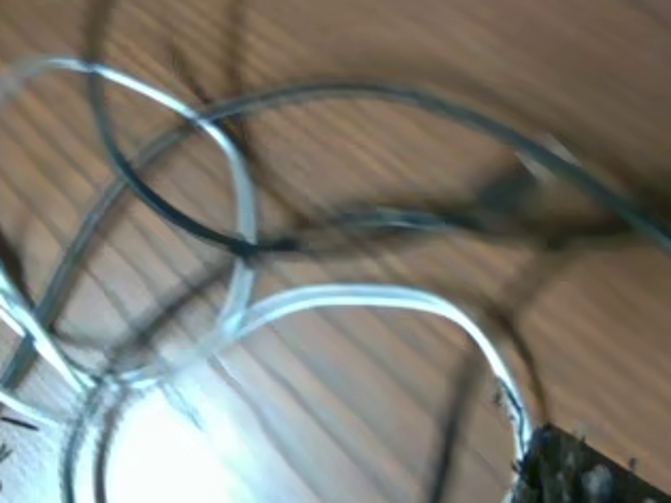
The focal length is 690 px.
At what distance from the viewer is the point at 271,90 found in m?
0.244

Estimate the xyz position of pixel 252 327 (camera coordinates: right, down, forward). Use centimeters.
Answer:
(-3.0, 2.7, 24.5)

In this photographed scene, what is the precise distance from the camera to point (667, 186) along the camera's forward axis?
22.6cm

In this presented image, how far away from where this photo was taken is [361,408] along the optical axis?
0.784 ft

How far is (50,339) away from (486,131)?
0.581 feet

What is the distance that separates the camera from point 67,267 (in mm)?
256

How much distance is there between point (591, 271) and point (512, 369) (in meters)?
0.039

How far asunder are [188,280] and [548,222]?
0.123 metres

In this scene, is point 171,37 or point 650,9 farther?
point 171,37

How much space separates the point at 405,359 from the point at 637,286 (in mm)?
74

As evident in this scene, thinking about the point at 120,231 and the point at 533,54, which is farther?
the point at 120,231

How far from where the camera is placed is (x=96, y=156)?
0.254 metres

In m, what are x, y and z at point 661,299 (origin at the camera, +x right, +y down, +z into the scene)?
(0.097, 0.015, 0.226)

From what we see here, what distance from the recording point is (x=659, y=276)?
8.89 inches

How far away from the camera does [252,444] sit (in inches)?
9.62

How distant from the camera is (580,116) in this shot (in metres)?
0.230

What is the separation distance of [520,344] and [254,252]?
9.3 cm

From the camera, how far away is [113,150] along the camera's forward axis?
0.253 meters

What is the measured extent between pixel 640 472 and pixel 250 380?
0.413 feet

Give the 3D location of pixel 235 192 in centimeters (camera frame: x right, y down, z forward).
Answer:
(-3.7, -2.1, 24.6)
